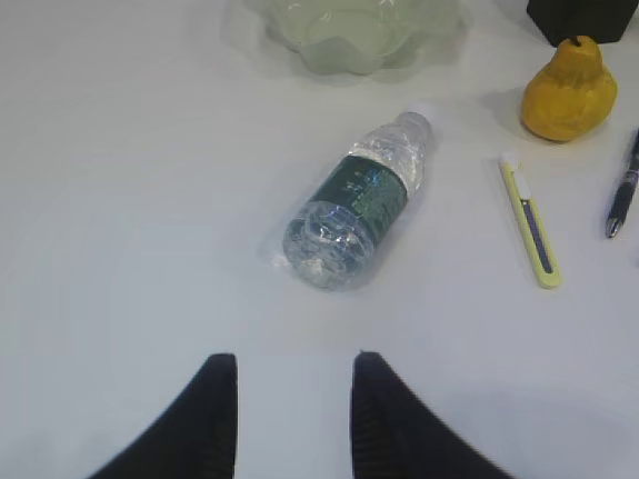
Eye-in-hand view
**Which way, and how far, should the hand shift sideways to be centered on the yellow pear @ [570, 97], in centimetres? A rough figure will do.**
About 22 cm right, I think.

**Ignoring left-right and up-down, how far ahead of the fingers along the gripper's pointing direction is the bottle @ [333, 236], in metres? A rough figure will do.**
I'd say 0.23 m.

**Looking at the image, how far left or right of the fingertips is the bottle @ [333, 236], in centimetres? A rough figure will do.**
For the bottle @ [333, 236]: 3 cm right.

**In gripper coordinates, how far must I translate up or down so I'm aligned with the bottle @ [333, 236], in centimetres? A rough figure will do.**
It's 5 cm down.

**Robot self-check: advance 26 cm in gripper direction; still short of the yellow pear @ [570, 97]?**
yes

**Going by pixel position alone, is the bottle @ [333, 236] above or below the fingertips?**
The bottle @ [333, 236] appears above the fingertips in the picture.

